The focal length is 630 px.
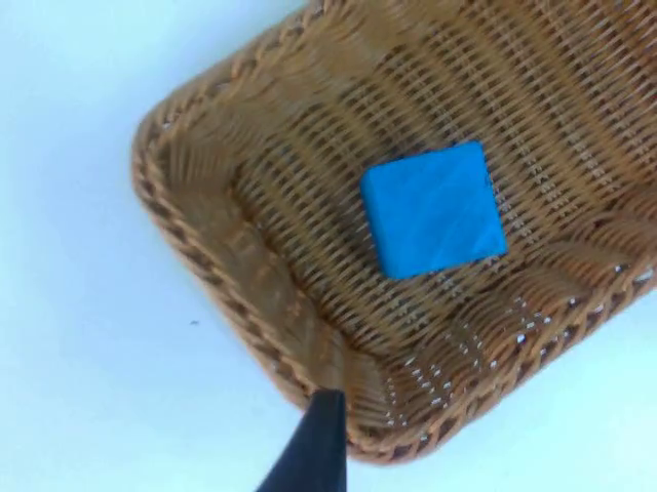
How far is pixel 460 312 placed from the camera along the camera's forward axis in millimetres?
324

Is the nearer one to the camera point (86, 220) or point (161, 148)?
point (161, 148)

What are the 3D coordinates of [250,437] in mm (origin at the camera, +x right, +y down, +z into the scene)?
(-44, 97, 340)

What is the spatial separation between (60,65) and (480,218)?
0.234 m

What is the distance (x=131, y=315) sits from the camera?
33.9cm

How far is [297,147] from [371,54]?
0.191 feet

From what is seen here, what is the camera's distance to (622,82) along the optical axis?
323 mm

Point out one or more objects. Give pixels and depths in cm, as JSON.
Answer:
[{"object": "basket", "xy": [241, 271], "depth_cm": 28.9}, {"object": "blue cube", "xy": [433, 210], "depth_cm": 27.0}]

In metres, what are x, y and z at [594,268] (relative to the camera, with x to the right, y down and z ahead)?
(0.118, 0.005, 0.286)

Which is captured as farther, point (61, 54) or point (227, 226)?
point (61, 54)

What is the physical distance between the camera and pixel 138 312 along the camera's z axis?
0.339m

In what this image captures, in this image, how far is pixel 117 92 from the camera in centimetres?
33.6

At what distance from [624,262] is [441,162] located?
9.3 cm

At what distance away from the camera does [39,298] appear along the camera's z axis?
0.338 metres

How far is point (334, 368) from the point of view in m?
0.303

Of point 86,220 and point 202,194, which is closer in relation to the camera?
point 202,194

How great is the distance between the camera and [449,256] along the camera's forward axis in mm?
270

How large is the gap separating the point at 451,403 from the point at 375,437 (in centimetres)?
3.7
